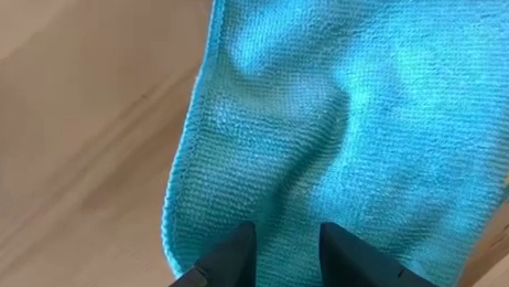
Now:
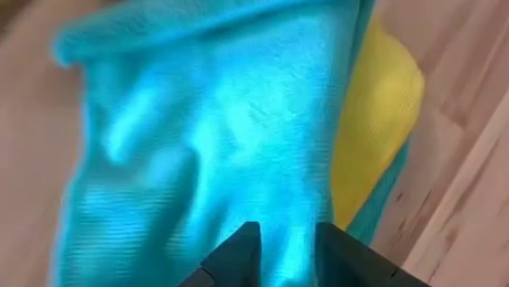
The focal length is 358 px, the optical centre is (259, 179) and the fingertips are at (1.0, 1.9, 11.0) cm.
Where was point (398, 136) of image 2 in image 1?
out of view
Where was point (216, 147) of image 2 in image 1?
[375, 91]
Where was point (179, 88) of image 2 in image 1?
[342, 4]
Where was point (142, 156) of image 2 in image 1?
[280, 76]
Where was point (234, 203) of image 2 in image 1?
[388, 164]
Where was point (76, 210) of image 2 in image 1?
[201, 120]
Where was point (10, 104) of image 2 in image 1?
out of view
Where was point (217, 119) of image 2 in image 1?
[383, 57]
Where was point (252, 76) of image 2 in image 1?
[444, 15]
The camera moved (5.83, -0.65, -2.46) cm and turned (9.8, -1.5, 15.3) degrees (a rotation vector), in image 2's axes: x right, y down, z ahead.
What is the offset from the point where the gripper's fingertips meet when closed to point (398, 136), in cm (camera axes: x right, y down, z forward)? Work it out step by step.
Match in image 1: out of view, so can't triangulate
Depth: about 18.0 cm
Right of the camera = (x - centre x) * depth / focal length = (398 - 259) * 18.0 / 358 = 7.0 cm
Down from the camera = (y - centre y) * depth / focal length = (136 - 179) * 18.0 / 358 = -2.2 cm
Offset = (right, down, depth) - fingertips = (7.0, -2.2, 18.0) - (1.0, 1.9, 11.0) = (6.0, -4.1, 7.0) cm
Would the fingertips close on that exact spot? no
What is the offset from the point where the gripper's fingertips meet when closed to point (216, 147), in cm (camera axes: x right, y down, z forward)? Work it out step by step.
Match in image 1: (375, 91)
Lens distortion: small
Without the rotation = (375, 91) rotated by (-9.8, 1.5, -15.3) degrees = (363, 125)
Disparity in x = 363 - 216 = 147 px
Pixels from centre = 363 - 259 = 104 px
Depth = (focal length * move right - pixels from centre * move ahead) / disparity = (358 * 5.83 - 104 * (-2.46)) / 147 = (2087.14 - (-255.84)) / 147 = 2342.98 / 147 = 15.9 cm
Right of the camera = (x - centre x) * depth / focal length = (216 - 259) * 15.9 / 358 = -1.9 cm
Down from the camera = (y - centre y) * depth / focal length = (147 - 179) * 15.9 / 358 = -1.4 cm
Offset = (right, down, depth) - fingertips = (-1.9, -1.4, 15.9) - (1.0, 1.9, 11.0) = (-2.9, -3.3, 4.9) cm
Would the fingertips close on that exact spot? no
